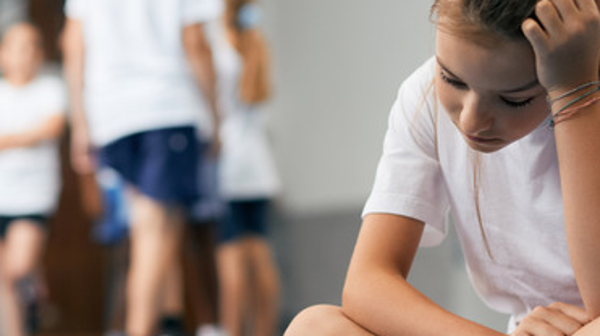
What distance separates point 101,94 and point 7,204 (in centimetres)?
97

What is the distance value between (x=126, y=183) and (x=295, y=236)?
6179mm

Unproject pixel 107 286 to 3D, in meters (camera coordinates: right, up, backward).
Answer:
(-1.26, -0.78, -8.35)

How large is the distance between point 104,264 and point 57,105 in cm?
460

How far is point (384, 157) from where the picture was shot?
134 centimetres

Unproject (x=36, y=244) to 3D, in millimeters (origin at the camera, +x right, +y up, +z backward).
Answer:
(-832, -243, -4020)

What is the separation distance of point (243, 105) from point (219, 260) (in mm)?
513

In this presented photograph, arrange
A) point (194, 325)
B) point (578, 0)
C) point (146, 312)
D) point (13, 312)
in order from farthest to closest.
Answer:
point (194, 325)
point (13, 312)
point (146, 312)
point (578, 0)

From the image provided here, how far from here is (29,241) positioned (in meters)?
4.00

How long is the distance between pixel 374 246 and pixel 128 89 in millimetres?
1903

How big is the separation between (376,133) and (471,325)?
7551 mm

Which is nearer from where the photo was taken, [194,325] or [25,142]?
[25,142]

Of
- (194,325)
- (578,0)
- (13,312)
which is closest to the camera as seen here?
(578,0)

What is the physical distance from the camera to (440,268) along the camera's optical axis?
790cm

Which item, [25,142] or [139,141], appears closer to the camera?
[139,141]

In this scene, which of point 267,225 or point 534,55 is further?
point 267,225

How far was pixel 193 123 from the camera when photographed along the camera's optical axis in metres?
3.14

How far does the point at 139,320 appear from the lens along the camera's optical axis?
9.96ft

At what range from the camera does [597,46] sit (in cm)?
114

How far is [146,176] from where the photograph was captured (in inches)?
121

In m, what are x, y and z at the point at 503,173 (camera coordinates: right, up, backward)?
(0.21, -0.01, -1.31)

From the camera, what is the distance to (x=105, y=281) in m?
8.52

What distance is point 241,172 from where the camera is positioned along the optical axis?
4063mm
